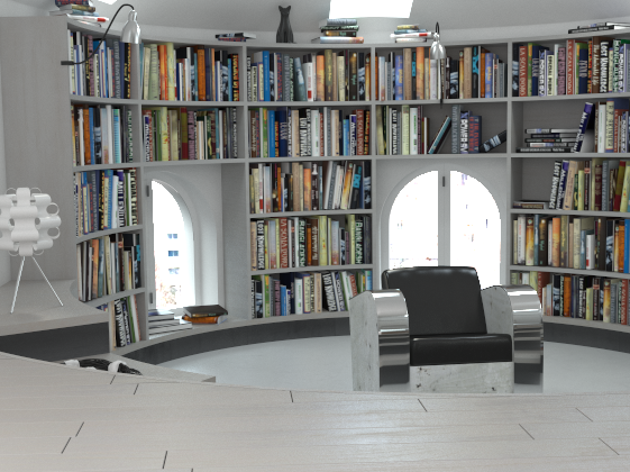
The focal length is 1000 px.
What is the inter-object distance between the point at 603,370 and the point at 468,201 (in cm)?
2652

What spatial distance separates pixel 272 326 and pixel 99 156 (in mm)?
1884

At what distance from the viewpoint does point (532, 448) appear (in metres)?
2.29

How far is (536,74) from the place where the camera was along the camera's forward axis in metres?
6.76

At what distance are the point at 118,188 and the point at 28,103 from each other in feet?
3.08

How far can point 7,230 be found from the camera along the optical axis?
418 cm

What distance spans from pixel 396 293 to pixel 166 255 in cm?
2317

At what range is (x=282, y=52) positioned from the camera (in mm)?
7135

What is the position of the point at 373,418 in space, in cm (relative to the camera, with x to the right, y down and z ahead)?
(15, 47, 255)

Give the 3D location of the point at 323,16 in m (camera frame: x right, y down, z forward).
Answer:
(0.06, -1.55, 7.09)

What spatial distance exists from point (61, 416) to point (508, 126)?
15.9 feet

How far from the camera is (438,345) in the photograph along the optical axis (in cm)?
481

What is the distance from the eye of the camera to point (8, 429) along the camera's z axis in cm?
247

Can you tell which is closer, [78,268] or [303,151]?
[78,268]

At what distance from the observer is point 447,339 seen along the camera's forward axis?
15.8 feet

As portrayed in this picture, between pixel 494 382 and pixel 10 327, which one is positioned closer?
pixel 10 327

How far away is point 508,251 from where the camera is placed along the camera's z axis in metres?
6.93

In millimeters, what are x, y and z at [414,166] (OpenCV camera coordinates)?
(735, -508, 7387)

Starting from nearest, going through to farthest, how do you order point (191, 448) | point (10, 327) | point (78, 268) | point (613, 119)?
1. point (191, 448)
2. point (10, 327)
3. point (78, 268)
4. point (613, 119)

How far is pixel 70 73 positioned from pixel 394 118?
8.58 feet

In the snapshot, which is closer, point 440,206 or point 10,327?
point 10,327

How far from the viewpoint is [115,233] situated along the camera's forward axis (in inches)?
234

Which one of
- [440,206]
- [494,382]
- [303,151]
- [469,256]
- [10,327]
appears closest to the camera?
[10,327]
